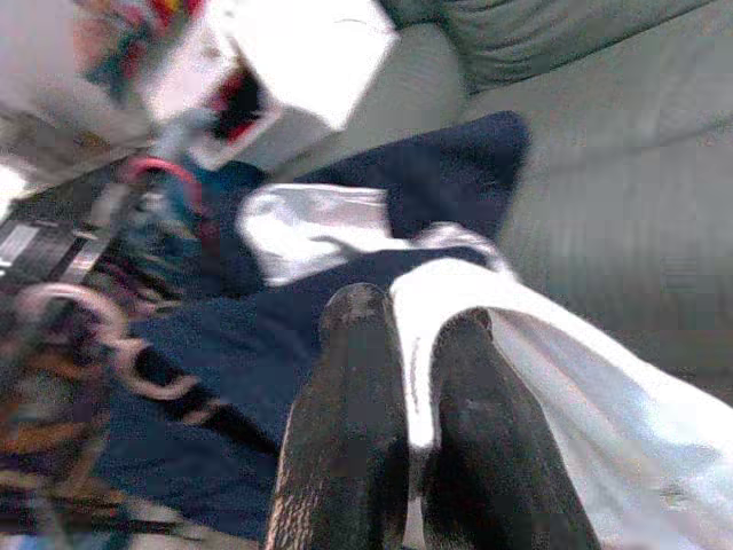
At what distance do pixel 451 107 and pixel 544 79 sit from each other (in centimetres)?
16.7

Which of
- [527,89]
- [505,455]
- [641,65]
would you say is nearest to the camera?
[505,455]

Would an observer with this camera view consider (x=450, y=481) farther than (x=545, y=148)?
No

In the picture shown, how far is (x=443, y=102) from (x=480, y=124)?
50.9cm

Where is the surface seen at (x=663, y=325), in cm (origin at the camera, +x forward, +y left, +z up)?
(49.9, -31.6, -5.4)

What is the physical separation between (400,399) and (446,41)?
3.174 ft

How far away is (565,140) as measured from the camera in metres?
0.684

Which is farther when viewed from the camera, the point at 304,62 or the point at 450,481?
the point at 304,62

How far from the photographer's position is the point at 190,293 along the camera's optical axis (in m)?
0.432

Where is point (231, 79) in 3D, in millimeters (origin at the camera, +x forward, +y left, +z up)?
(761, 228, 322)

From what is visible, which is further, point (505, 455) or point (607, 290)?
point (607, 290)

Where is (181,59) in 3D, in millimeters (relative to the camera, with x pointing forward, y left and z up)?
(790, 323, 371)

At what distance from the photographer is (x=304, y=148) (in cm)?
86.3

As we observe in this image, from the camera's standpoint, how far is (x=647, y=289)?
0.491m

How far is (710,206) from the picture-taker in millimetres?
468

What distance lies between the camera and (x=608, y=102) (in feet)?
2.215

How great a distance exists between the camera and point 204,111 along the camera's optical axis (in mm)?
373

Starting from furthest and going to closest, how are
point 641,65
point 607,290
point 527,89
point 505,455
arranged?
1. point 527,89
2. point 641,65
3. point 607,290
4. point 505,455

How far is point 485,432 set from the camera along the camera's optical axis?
0.059 metres

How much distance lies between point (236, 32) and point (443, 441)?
78.5 cm

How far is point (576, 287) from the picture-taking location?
543 mm

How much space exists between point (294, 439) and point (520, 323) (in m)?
0.047
